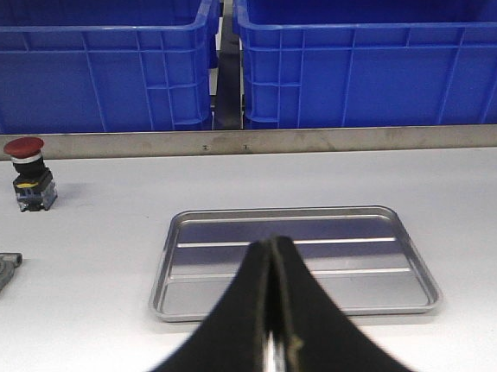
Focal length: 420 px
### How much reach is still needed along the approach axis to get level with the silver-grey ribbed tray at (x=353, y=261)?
24.0 centimetres

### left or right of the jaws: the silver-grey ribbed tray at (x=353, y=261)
right

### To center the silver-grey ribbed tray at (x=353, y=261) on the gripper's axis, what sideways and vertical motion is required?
7.8 centimetres right, 16.1 centimetres down

